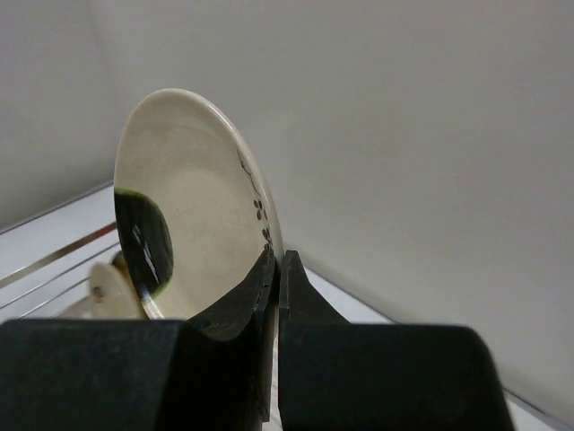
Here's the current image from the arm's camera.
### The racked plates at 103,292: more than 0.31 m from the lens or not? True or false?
True.

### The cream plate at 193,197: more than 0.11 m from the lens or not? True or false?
True.

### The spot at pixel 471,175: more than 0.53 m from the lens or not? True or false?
False.

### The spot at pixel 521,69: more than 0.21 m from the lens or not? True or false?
True.

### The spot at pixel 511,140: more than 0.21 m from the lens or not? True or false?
True.

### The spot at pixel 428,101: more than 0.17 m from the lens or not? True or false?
True.

